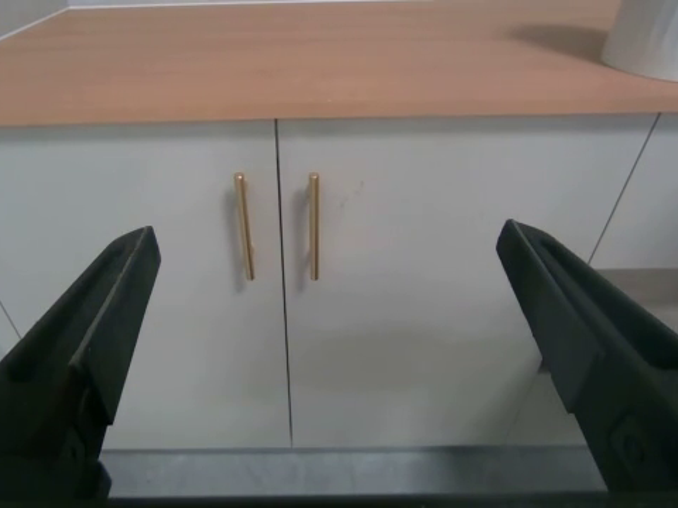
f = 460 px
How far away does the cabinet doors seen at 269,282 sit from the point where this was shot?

57.7 centimetres

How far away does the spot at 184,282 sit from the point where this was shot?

56.6 centimetres

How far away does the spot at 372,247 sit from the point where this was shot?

55.6 centimetres

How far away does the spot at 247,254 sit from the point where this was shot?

50.7 centimetres

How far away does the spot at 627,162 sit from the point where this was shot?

51.1 centimetres

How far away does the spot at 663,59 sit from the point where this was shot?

47.7 centimetres

